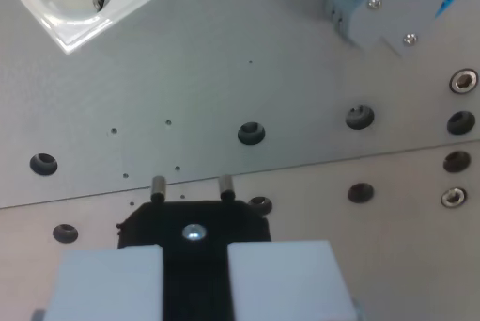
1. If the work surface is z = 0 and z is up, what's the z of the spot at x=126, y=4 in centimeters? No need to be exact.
5 cm
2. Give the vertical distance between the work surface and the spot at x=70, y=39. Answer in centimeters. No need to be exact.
5 cm
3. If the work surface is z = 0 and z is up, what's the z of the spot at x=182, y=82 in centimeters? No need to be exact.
0 cm
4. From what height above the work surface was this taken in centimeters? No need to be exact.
32 cm
